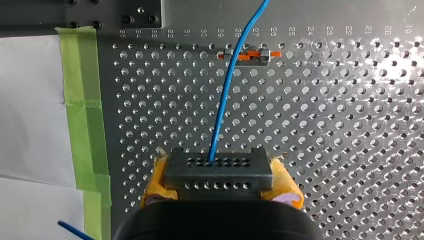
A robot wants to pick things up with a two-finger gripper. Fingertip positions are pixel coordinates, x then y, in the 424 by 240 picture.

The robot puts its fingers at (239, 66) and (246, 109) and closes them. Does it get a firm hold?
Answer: No

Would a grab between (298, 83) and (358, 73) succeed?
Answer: No

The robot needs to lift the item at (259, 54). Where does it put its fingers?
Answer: [[256, 34], [263, 79]]

